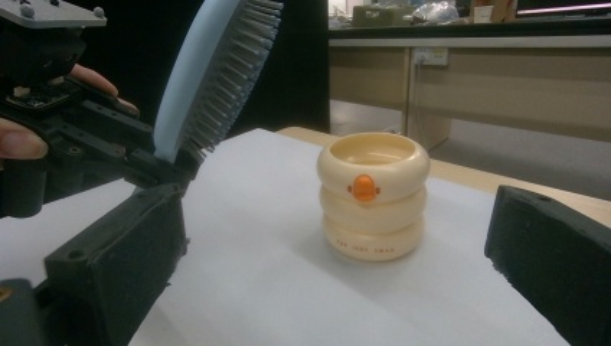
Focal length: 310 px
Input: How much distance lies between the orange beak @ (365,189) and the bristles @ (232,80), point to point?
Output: I'd say 135 mm.
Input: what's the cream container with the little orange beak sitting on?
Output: a white surface
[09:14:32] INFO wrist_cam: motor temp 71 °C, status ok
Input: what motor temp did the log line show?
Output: the log line showed a motor temp of 71 °C.
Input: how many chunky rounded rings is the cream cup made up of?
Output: three rings
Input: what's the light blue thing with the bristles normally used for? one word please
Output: brushing
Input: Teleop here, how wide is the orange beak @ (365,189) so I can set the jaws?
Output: 22 mm wide.
